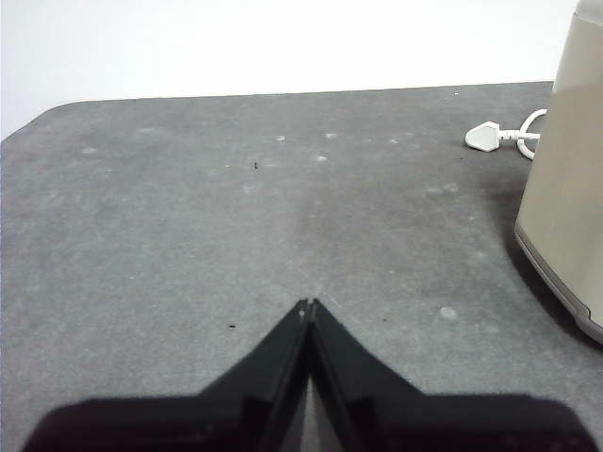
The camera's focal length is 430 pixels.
Query: How far off is the spot at pixel [177, 127] from whoever took this picture in meters? A rough figure will do. Just the number.
Result: 0.59
Query: Depth comparison between the spot at pixel [539, 415] and the spot at pixel [317, 121]: which is farther?
Result: spot at pixel [317, 121]
Query: how far is the spot at pixel [177, 127] from the spot at pixel [539, 415] in real life
In meters, please. A rough figure will do. Just the number.
Result: 0.60
Query: Camera distance of the spot at pixel [471, 86] in meters? A rough figure will do. Just the number.
Result: 0.70
Query: I'm wondering how far the spot at pixel [574, 346] is from the spot at pixel [317, 121]. In meters, please. A rough figure will do. Just the number.
Result: 0.42
